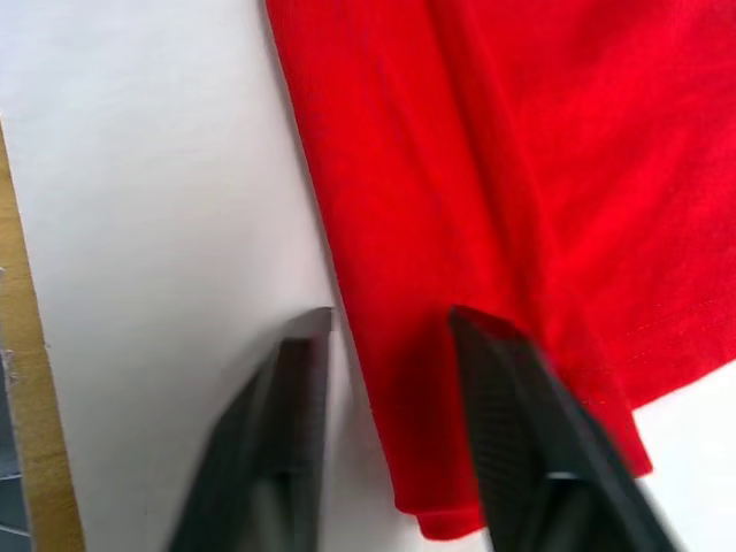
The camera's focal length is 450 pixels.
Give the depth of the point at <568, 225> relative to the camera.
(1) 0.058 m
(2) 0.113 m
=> 2
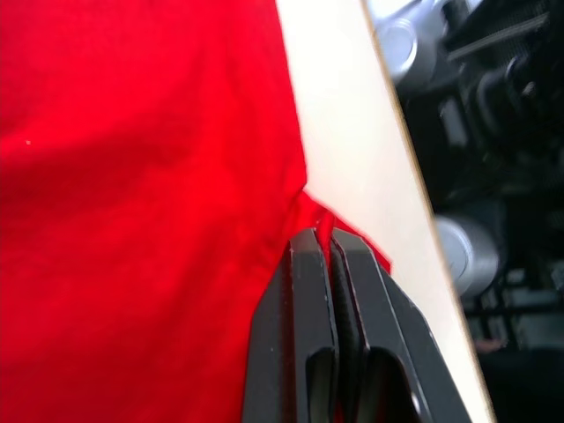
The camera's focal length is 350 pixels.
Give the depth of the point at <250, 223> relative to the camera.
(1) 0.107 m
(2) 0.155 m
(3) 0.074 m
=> 1
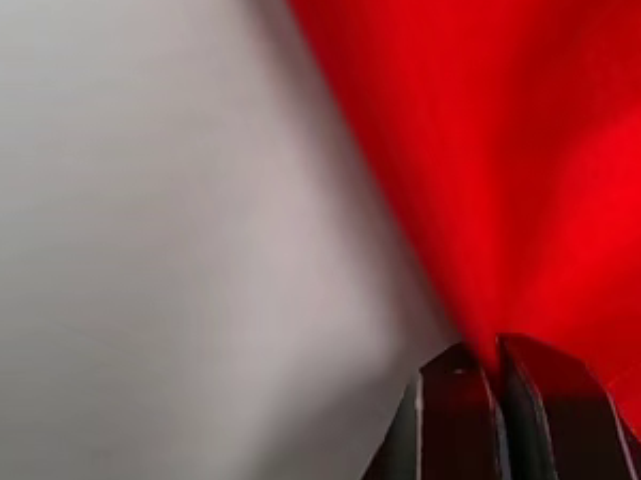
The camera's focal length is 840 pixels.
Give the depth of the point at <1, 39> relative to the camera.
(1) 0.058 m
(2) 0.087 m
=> 2
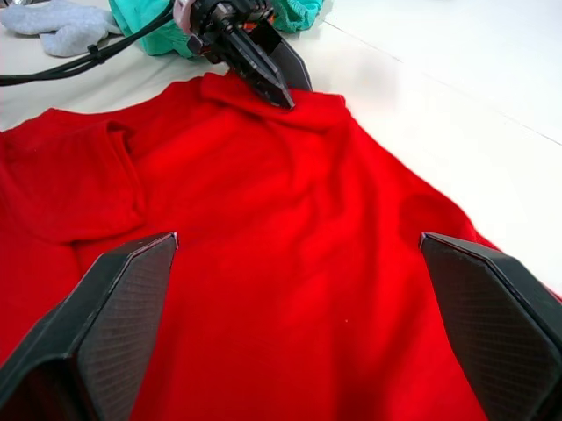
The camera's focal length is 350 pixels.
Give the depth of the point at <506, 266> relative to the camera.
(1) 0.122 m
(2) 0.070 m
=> 2
